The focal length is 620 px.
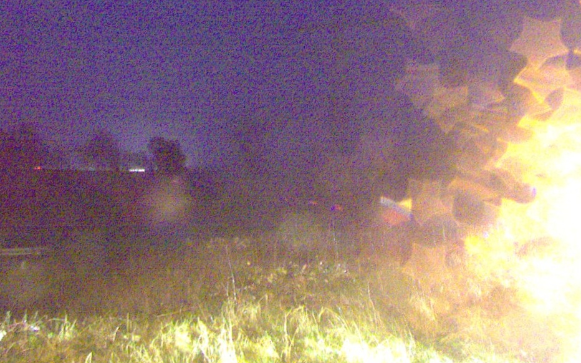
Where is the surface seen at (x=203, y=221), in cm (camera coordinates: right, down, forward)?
(-851, 371, 5916)

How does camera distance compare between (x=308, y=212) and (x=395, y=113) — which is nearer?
(x=395, y=113)

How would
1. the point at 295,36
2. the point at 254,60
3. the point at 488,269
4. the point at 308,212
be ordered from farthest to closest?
the point at 308,212 > the point at 488,269 > the point at 295,36 > the point at 254,60

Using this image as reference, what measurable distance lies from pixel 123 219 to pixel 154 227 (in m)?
11.0

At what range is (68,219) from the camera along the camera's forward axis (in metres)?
59.3

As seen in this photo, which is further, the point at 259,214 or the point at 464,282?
the point at 259,214

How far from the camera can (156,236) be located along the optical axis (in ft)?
149

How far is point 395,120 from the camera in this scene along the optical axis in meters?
2.40

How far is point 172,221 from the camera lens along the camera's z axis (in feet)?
195

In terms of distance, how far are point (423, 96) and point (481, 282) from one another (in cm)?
582

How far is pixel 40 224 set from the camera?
5222 cm

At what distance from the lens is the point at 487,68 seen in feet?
7.88

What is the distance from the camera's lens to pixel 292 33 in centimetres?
234

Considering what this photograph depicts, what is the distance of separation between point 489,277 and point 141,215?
203ft

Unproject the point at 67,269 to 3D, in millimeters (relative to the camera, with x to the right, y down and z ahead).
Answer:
(-7841, 2980, 20977)

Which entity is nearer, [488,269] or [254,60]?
[254,60]

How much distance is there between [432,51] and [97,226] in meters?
52.4

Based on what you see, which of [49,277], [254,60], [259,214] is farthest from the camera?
[259,214]

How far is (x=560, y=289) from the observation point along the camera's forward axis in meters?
7.91

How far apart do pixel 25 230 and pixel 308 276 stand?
4463 centimetres

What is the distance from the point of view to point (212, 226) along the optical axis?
53.5m

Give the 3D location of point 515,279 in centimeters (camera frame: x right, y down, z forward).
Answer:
(284, 121, 830)

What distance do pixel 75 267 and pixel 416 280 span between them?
15.8m
